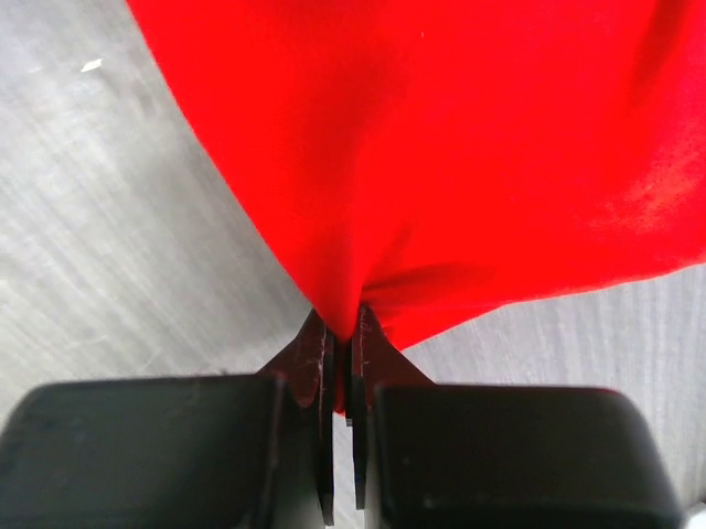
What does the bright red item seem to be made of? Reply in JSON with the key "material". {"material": "fabric"}
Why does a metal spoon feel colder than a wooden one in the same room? Metal conducts heat away from your hand faster than wood does, so it feels colder even at the same temperature.
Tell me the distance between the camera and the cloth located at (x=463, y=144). Approximately 131 millimeters.
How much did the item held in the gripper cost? The photo doesn't show what it cost, so I can't tell.
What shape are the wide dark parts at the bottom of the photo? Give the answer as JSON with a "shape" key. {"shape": "blocky with rounded outer corners"}
